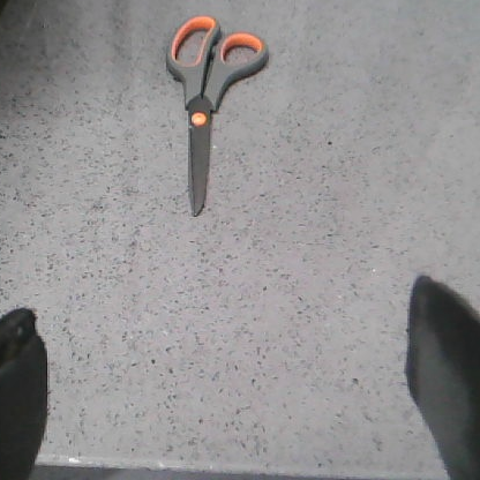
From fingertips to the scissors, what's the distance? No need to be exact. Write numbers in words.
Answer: thirty-three centimetres
